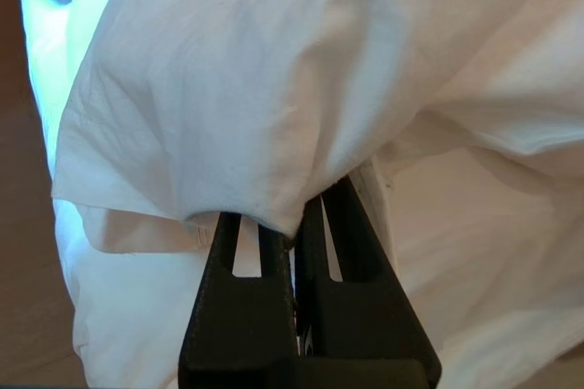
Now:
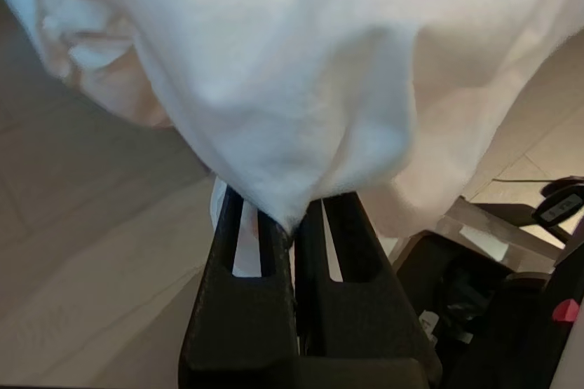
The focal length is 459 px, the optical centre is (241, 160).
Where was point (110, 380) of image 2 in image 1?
out of view
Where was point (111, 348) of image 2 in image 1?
out of view
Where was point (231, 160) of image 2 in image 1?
moved
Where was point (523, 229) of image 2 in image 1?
out of view
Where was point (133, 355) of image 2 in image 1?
out of view
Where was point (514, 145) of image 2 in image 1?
out of view
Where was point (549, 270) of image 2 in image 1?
out of view
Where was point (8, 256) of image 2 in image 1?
out of view
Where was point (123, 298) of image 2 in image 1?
out of view
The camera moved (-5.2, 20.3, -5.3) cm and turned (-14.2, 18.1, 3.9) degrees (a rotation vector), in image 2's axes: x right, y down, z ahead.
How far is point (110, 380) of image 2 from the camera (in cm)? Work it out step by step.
In image 1: out of view, so can't triangulate
Estimated depth ≈ 64.7 cm
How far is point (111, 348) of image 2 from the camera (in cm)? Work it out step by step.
In image 1: out of view, so can't triangulate
Estimated depth ≈ 66.2 cm
